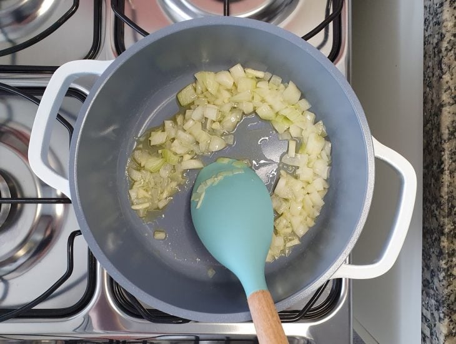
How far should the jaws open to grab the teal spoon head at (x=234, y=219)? 0.067 m
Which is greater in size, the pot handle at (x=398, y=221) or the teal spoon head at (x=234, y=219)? The teal spoon head
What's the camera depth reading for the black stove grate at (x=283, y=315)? 0.518 m
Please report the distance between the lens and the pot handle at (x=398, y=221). 0.463 m
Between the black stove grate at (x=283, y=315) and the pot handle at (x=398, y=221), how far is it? 0.131 m
